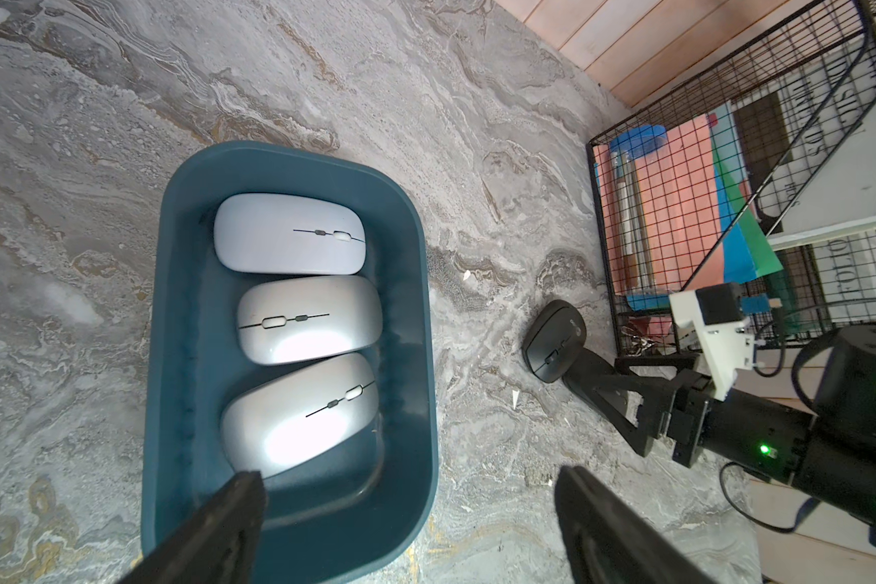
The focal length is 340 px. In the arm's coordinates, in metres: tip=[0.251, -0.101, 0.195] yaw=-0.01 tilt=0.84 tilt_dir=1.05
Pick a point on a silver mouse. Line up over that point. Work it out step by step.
Silver mouse: at (309, 410)
Going straight down, the gripper lands at: (297, 417)
Gap right in the image ≈ 0.008 m
Gap up in the image ≈ 0.004 m
Image right, in the arm's axes = (cos(yaw), sin(yaw)) = (cos(-0.01), sin(-0.01)) = (1.000, -0.010)
Image up, in the arm's axes = (-sin(yaw), cos(yaw)) = (0.010, 1.000)
Move = gap right × image right + gap up × image up = 0.008 × (1.000, -0.010) + 0.004 × (0.010, 1.000) = (0.008, 0.004) m
New position = tip + move = (0.251, -0.101) + (0.008, 0.004) = (0.259, -0.097) m
Length of the move = √(0.008² + 0.004²) = 0.009 m
Lined up already (within 0.02 m)? 0.009 < 0.02, so yes
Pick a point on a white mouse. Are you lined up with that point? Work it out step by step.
White mouse: at (275, 232)
Going straight down, the gripper lands at: (297, 417)
Gap right in the image ≈ -0.024 m
Gap up in the image ≈ 0.121 m
Image right, in the arm's axes = (cos(yaw), sin(yaw)) = (cos(-0.01), sin(-0.01)) = (1.000, -0.010)
Image up, in the arm's axes = (-sin(yaw), cos(yaw)) = (0.010, 1.000)
Move = gap right × image right + gap up × image up = -0.024 × (1.000, -0.010) + 0.121 × (0.010, 1.000) = (-0.023, 0.121) m
New position = tip + move = (0.251, -0.101) + (-0.023, 0.121) = (0.228, 0.020) m
Length of the move = √((-0.023)² + 0.121²) = 0.123 m
Lined up (within 0.02 m)? 0.123 ≥ 0.02, so no
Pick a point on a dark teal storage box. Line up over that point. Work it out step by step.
Dark teal storage box: at (349, 506)
Going straight down, the gripper lands at: (297, 417)
Gap right in the image ≈ 0.047 m
Gap up in the image ≈ -0.065 m
Image right, in the arm's axes = (cos(yaw), sin(yaw)) = (cos(-0.01), sin(-0.01)) = (1.000, -0.010)
Image up, in the arm's axes = (-sin(yaw), cos(yaw)) = (0.010, 1.000)
Move = gap right × image right + gap up × image up = 0.047 × (1.000, -0.010) + (-0.065) × (0.010, 1.000) = (0.046, -0.065) m
New position = tip + move = (0.251, -0.101) + (0.046, -0.065) = (0.297, -0.166) m
Length of the move = √(0.046² + (-0.065)²) = 0.080 m
Lined up already (within 0.02 m)? 0.080 ≥ 0.02, so no
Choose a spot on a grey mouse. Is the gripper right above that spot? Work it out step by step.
Grey mouse: at (555, 338)
Going straight down, the gripper lands at: (297, 417)
Gap right in the image ≈ 0.264 m
Gap up in the image ≈ 0.062 m
Image right, in the arm's axes = (cos(yaw), sin(yaw)) = (cos(-0.01), sin(-0.01)) = (1.000, -0.010)
Image up, in the arm's axes = (-sin(yaw), cos(yaw)) = (0.010, 1.000)
Move = gap right × image right + gap up × image up = 0.264 × (1.000, -0.010) + 0.062 × (0.010, 1.000) = (0.265, 0.059) m
New position = tip + move = (0.251, -0.101) + (0.265, 0.059) = (0.516, -0.042) m
Length of the move = √(0.265² + 0.059²) = 0.271 m
Lined up (within 0.02 m)? 0.271 ≥ 0.02, so no
